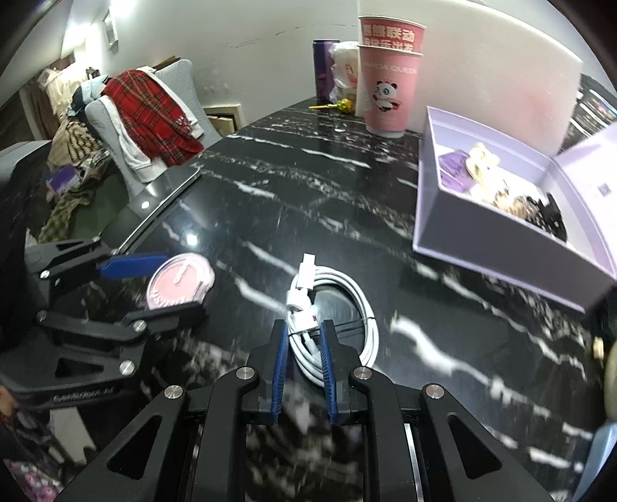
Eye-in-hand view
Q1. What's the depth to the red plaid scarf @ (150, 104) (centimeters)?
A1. about 55.0 centimeters

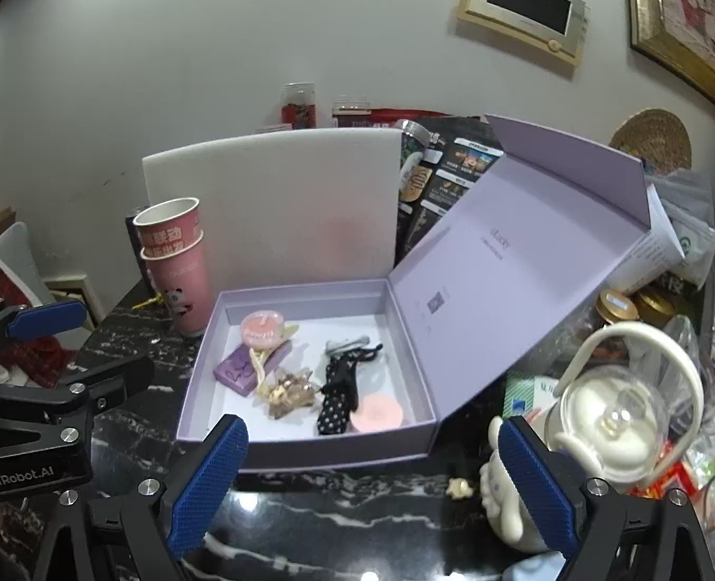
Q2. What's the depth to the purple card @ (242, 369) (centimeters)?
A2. about 34.3 centimeters

